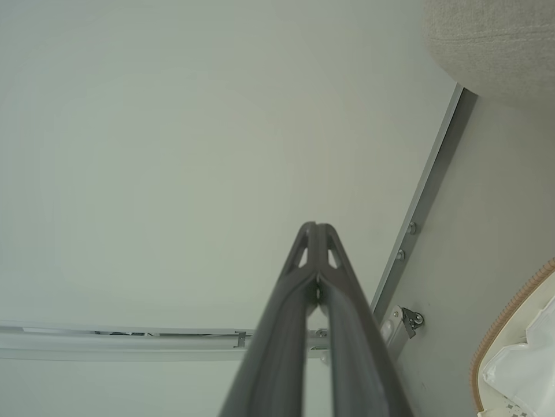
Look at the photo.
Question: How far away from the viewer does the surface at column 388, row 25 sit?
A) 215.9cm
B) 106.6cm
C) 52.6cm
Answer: C

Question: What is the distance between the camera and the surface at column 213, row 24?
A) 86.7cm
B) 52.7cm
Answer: B

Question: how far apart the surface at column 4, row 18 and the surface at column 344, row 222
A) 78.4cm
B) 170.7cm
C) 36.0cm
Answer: A

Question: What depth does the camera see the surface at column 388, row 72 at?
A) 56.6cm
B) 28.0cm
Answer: A

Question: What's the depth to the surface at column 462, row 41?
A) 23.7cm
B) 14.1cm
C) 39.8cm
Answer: A

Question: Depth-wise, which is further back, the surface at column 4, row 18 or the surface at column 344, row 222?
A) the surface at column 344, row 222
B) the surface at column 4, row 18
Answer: A

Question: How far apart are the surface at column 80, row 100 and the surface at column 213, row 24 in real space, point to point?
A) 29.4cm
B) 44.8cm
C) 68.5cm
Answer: A

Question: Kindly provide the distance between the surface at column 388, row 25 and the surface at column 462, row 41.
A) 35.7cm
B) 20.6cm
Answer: A

